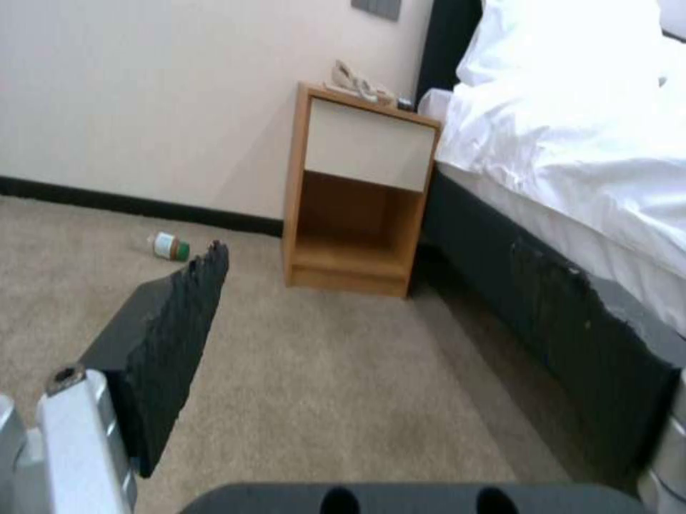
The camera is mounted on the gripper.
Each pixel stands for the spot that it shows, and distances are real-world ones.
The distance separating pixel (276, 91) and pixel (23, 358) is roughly 0.852 metres.
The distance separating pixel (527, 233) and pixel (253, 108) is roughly 0.891 metres.
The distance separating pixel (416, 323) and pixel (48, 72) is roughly 1.236 metres.
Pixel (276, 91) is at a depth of 1.167 metres.
